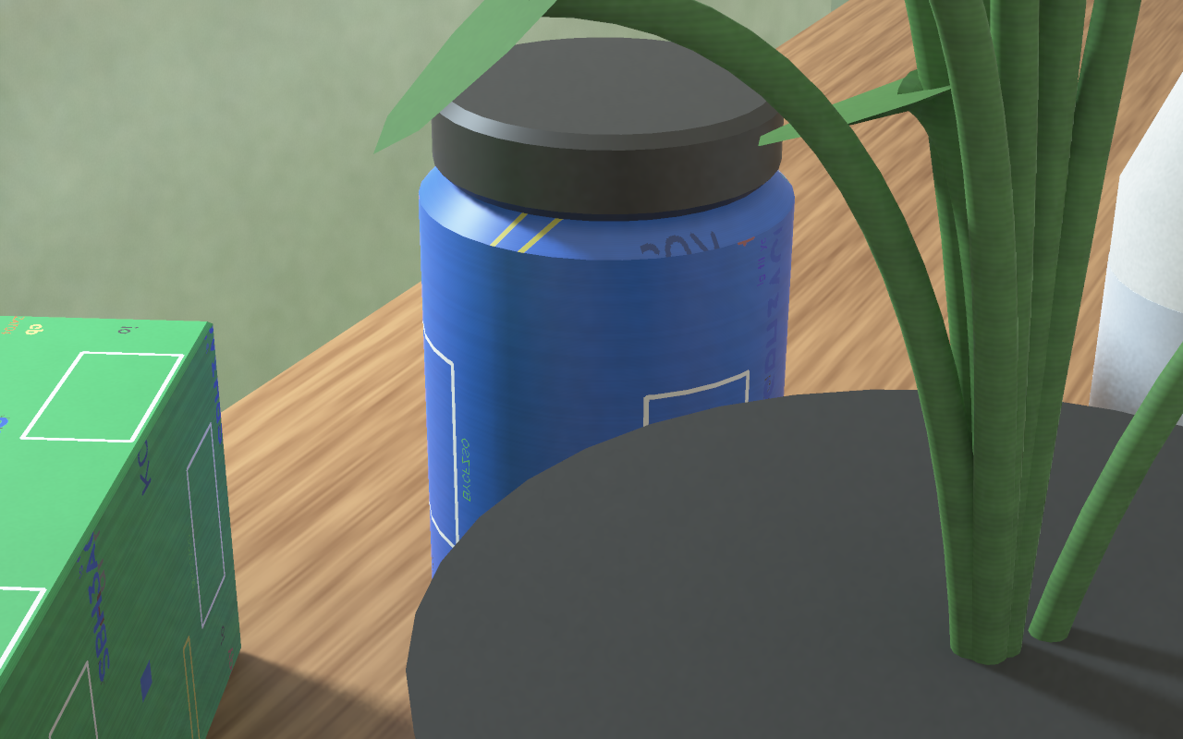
Input: Where along the depth axis is the spot at (689,697), counting from the camera? Give it in meters. Leave out the unit.
Output: 0.184
Input: Depth estimate for the spot at (944,500), please. Give it in meters. Leave out the unit.
Output: 0.183
Input: Report the depth value at the spot at (900,25). Give it in meters. Leave out the unit.
Output: 0.816
Input: Depth estimate for the spot at (208,575), please. Give it in meters. Leave out the unit.
Output: 0.353
